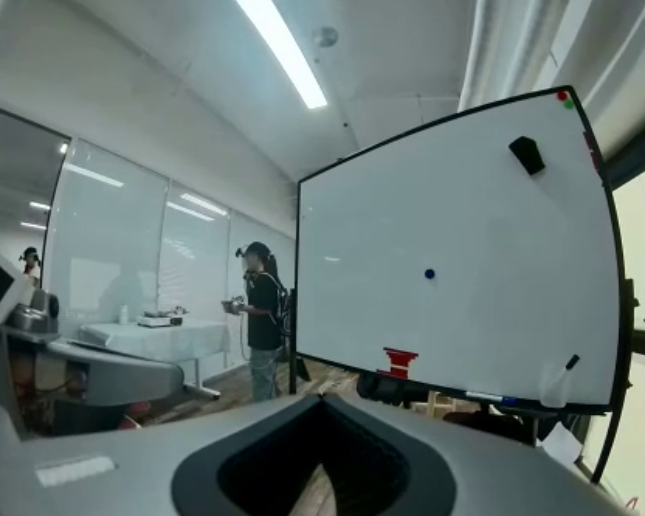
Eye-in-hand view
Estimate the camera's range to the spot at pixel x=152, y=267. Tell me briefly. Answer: Around 2.14 m.
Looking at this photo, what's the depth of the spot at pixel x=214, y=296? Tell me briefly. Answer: It's 2.89 m away.
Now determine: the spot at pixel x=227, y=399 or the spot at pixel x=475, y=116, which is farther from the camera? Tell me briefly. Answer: I think the spot at pixel x=227, y=399.
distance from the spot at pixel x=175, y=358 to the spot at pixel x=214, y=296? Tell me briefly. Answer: Close to 1.28 m.
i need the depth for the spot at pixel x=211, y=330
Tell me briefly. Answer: The camera is 2.09 m from the spot at pixel x=211, y=330.
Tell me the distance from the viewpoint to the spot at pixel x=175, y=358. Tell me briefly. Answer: 1.68 m or so.
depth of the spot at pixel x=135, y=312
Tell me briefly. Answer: Close to 1.90 m.
